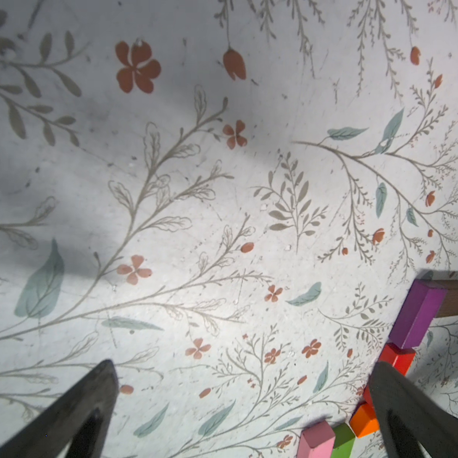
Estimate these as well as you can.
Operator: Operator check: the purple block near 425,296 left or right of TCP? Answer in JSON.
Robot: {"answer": "right"}
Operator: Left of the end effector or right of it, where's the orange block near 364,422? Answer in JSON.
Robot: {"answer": "right"}
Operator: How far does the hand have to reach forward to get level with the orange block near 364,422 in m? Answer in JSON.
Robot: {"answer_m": 0.081}
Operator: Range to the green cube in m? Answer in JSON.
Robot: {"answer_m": 0.249}
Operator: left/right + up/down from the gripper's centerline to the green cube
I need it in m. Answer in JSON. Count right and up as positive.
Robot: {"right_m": 0.096, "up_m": -0.191}
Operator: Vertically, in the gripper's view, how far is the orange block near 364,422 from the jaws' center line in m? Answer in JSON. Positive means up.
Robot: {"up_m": -0.181}
